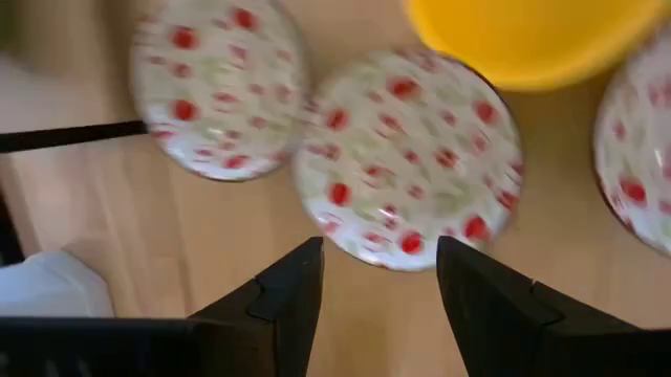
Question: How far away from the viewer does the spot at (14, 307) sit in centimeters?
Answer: It's about 29.3 centimeters away.

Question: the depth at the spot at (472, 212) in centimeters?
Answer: 19.2 centimeters or so.

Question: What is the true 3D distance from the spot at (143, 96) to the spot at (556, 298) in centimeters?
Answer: roughly 24.9 centimeters

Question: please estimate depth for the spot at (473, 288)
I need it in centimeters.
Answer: 6.9 centimeters from the camera.

